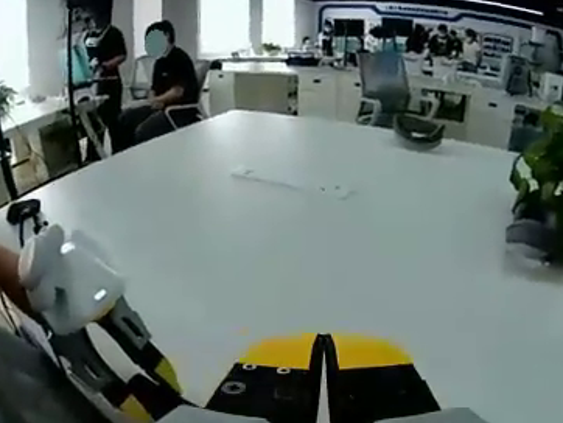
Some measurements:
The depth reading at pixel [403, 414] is six centimetres.
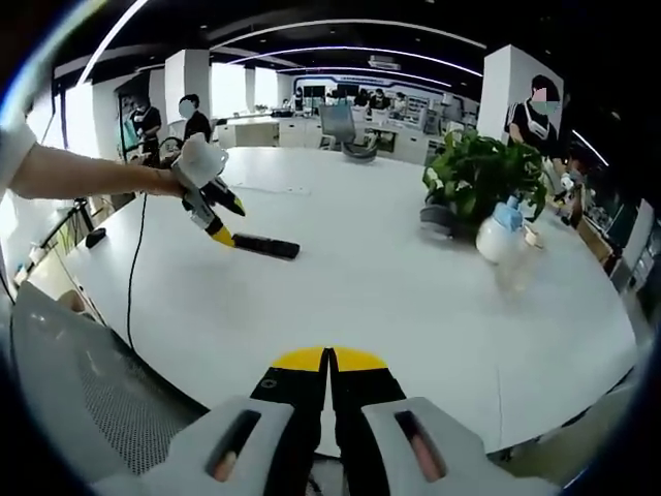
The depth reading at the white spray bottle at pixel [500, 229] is thirty-eight centimetres.
